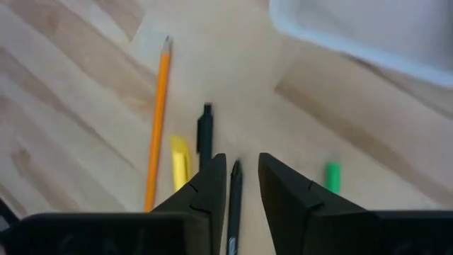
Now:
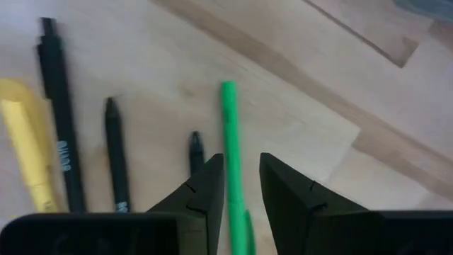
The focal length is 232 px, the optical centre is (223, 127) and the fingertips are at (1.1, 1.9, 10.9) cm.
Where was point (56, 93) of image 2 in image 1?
[204, 151]
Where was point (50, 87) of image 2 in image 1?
[200, 145]
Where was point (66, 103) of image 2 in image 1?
[209, 157]
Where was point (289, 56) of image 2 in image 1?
[398, 149]
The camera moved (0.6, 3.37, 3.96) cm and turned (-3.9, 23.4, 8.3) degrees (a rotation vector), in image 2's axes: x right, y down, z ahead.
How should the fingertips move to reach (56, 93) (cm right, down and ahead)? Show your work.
In image 1: (204, 151)
Lens distortion: small
Without the rotation = (204, 151) rotated by (3.9, -23.4, -8.3) degrees = (103, 147)
Disparity in y = 147 − 93 = 54 px
Pixels from centre = 147 − 127 = 20 px
Depth = (focal length × move down − pixels from centre × move ahead) / disparity = (232 × 3.37 − 20 × 3.96) / 54 = (781.84 − 79.2) / 54 = 702.64 / 54 = 13.0 cm
Right of the camera = (x − centre x) × depth / focal length = (56 − 223) × 13.0 / 232 = -9.4 cm
Down from the camera = (y − centre y) × depth / focal length = (93 − 127) × 13.0 / 232 = -1.9 cm
From the fingertips = (right, down, depth) − fingertips = (-9.4, -1.9, 13.0) − (1.1, 1.9, 10.9) = (-10.5, -3.8, 2.1) cm
Would closing now pinch that exact spot? no
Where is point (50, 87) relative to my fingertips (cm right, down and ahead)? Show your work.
In image 1: (200, 145)
Lens distortion: small
Without the rotation = (200, 145) rotated by (3.9, -23.4, -8.3) degrees = (97, 141)
Disparity in y = 141 − 87 = 54 px
Pixels from centre = 141 − 127 = 14 px
Depth = (focal length × move down − pixels from centre × move ahead) / disparity = (232 × 3.37 − 14 × 3.96) / 54 = (781.84 − 55.44) / 54 = 726.4 / 54 = 13.5 cm
Right of the camera = (x − centre x) × depth / focal length = (50 − 223) × 13.5 / 232 = -10.1 cm
Down from the camera = (y − centre y) × depth / focal length = (87 − 127) × 13.5 / 232 = -2.3 cm
From the fingertips = (right, down, depth) − fingertips = (-10.1, -2.3, 13.5) − (1.1, 1.9, 10.9) = (-11.2, -4.2, 2.6) cm
Would closing now pinch that exact spot? no
